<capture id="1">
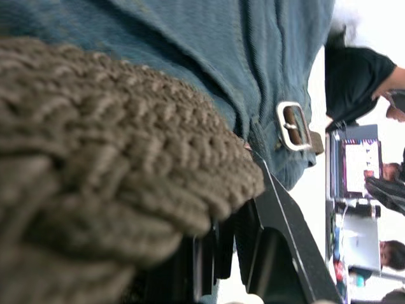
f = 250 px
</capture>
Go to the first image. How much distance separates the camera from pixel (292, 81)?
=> Its depth is about 201 mm.
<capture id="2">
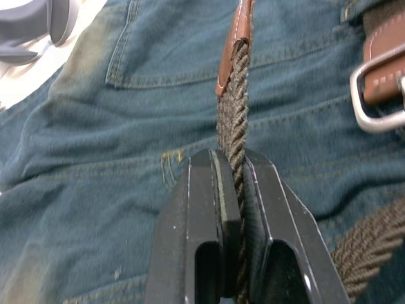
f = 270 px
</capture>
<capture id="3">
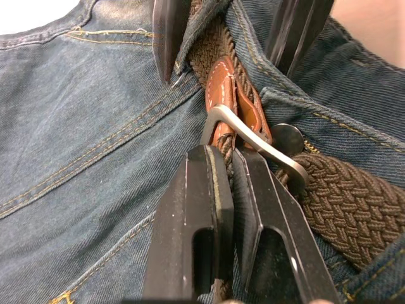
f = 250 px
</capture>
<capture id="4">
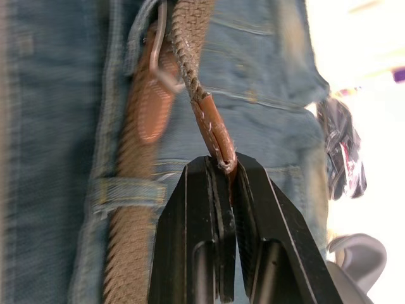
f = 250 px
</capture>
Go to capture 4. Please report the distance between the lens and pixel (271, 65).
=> Estimated at 306 mm.
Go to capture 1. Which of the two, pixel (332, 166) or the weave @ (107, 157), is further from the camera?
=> Pixel (332, 166) is more distant.
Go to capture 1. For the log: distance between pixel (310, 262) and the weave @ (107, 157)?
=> I get 50 mm.
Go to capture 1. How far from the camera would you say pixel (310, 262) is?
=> Estimated at 56 mm.
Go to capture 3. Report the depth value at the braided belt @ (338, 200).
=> About 77 mm.
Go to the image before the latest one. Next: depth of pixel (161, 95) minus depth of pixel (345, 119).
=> I'd say 61 mm.
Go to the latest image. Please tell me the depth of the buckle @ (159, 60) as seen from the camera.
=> I'd estimate 128 mm.
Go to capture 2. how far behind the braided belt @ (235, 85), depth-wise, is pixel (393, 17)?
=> Close to 56 mm.
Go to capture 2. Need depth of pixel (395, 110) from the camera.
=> Roughly 119 mm from the viewpoint.
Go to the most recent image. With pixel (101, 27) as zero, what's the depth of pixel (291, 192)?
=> 154 mm farther.
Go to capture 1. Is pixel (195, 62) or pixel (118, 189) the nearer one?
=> The closer one is pixel (118, 189).
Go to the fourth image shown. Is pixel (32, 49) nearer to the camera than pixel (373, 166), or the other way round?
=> That's pixel (32, 49).
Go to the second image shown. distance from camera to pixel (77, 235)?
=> About 186 mm from the camera.
